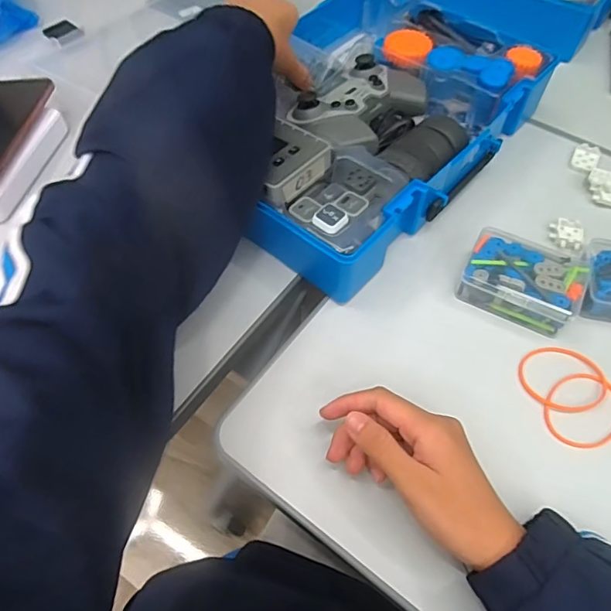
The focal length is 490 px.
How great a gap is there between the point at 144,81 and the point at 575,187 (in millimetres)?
422

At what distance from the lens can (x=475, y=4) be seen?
64.6cm

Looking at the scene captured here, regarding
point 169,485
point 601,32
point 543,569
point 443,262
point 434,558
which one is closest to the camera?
point 543,569

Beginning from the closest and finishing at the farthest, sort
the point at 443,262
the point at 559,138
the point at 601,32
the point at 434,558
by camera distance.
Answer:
the point at 434,558
the point at 443,262
the point at 559,138
the point at 601,32

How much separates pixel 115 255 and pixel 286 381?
0.591 ft

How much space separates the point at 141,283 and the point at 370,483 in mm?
212

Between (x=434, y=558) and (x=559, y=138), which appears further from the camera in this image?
(x=559, y=138)

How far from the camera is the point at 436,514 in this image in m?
0.288

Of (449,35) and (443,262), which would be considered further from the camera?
(449,35)

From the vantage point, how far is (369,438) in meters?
0.310

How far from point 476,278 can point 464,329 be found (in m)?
0.048

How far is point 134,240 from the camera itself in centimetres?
27.2

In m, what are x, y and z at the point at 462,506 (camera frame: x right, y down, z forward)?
(0.092, 0.118, 0.286)

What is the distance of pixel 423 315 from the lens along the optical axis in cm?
43.7

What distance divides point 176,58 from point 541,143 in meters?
0.392

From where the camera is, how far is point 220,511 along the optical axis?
85.8 cm

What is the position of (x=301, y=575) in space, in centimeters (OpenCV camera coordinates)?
(-0.4, 23.6, 42.5)

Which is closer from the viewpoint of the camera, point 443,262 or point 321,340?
point 321,340

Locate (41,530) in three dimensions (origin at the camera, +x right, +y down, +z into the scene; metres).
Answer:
(-0.102, 0.087, 0.188)

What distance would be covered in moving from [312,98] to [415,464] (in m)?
0.347

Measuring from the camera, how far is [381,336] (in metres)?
0.421

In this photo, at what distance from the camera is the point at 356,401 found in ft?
1.098

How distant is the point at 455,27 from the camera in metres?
0.545
